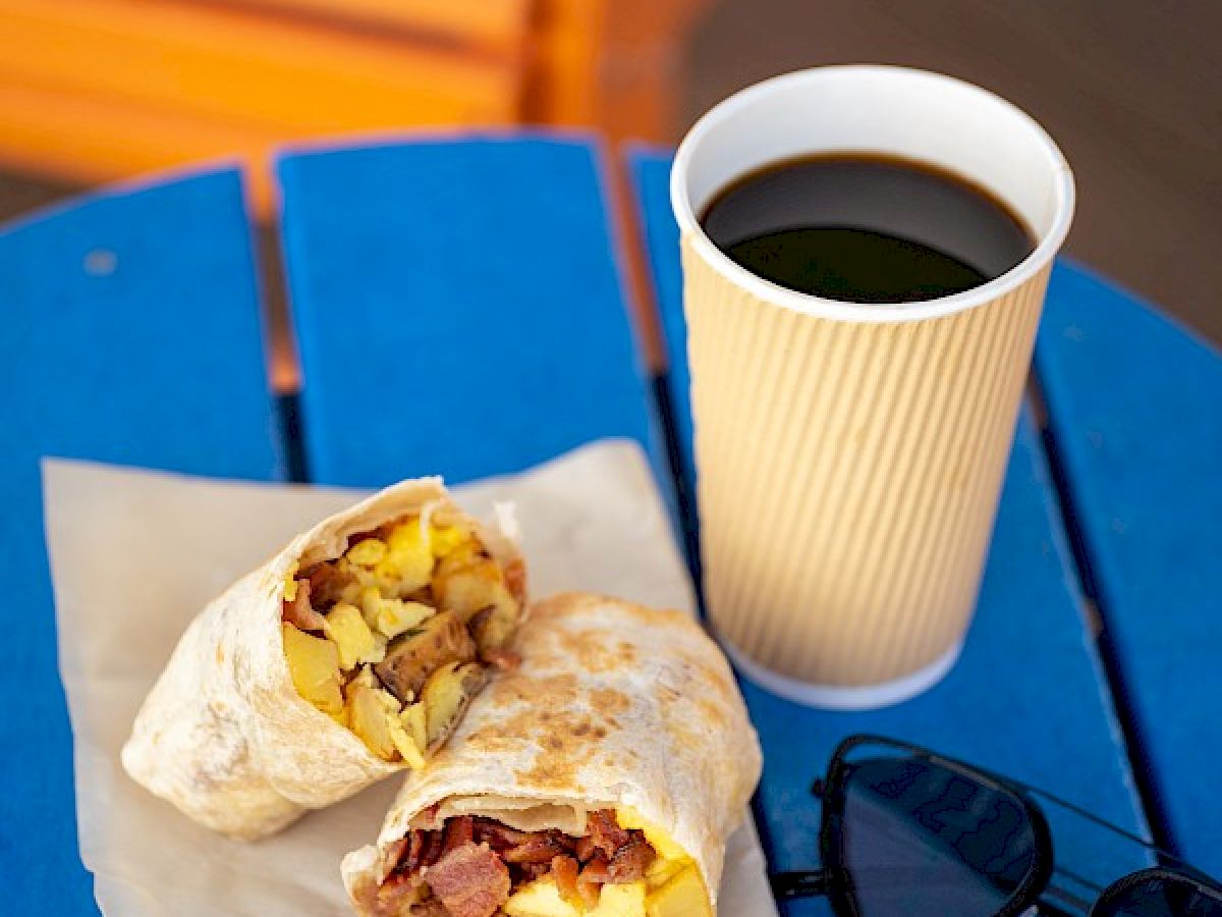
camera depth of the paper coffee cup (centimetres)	58.1
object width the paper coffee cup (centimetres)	7.4
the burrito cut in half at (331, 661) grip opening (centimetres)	5.6
